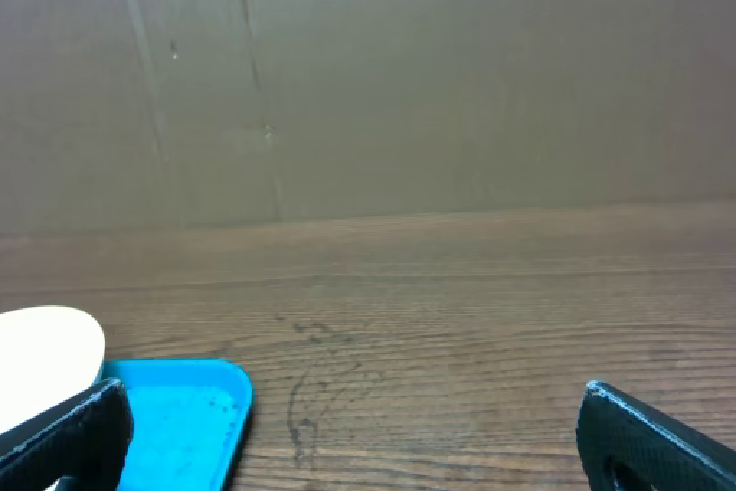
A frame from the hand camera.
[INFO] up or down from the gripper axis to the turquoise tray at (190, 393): down
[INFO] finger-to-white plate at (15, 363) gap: 41 centimeters
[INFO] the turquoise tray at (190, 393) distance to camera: 35 centimeters
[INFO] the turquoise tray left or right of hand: left
